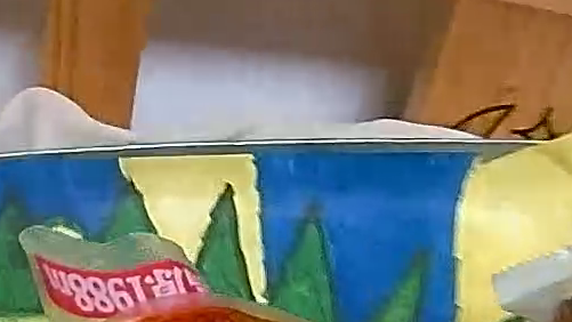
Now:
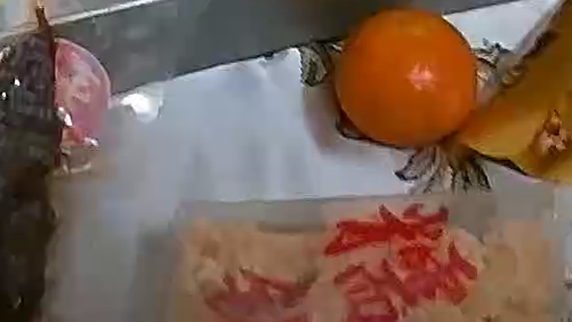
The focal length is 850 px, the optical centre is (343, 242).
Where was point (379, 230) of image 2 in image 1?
out of view
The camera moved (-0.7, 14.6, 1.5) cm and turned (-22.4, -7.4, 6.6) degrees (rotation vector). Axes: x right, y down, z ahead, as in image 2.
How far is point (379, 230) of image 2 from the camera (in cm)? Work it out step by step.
Same point in image 1: out of view, so can't triangulate
Depth: about 15.6 cm
